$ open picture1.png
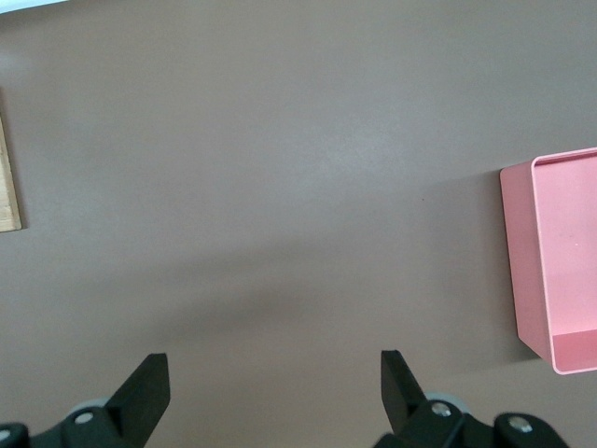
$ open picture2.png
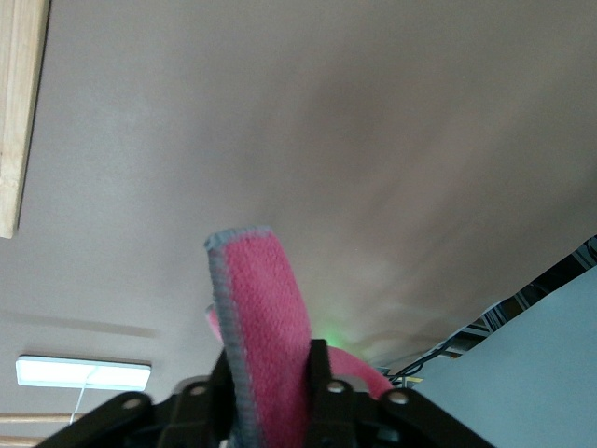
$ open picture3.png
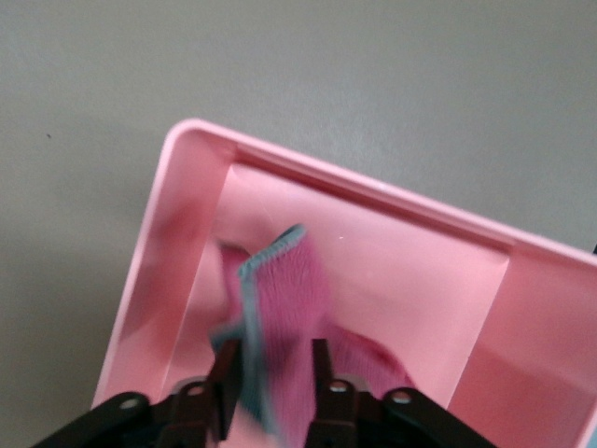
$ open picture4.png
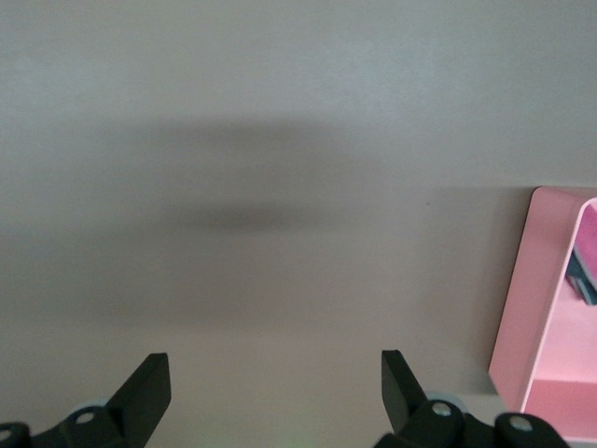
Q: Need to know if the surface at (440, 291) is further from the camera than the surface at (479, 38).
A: yes
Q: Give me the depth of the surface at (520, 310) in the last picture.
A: It's about 46.6 cm away.
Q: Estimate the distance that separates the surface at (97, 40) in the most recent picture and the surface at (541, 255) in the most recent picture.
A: My estimate is 58.8 cm.
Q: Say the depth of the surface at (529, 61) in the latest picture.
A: It's about 41.4 cm away.
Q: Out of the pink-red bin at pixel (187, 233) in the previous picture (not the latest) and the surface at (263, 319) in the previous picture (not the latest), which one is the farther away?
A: The pink-red bin at pixel (187, 233) in the previous picture (not the latest), by depth.
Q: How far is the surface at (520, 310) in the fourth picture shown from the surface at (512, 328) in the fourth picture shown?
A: They're about 3.4 cm apart.
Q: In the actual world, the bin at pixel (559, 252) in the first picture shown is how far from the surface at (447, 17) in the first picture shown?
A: Best guess: 43.0 cm.
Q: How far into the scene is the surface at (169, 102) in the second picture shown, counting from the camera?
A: Around 37.9 cm.
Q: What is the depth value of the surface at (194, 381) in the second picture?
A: 12.3 cm or so.
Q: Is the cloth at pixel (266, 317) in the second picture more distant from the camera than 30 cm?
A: no
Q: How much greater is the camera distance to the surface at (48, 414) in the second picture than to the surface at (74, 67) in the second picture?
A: 49.9 cm behind.
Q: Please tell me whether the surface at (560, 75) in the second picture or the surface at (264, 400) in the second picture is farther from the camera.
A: The surface at (560, 75) in the second picture is more distant.
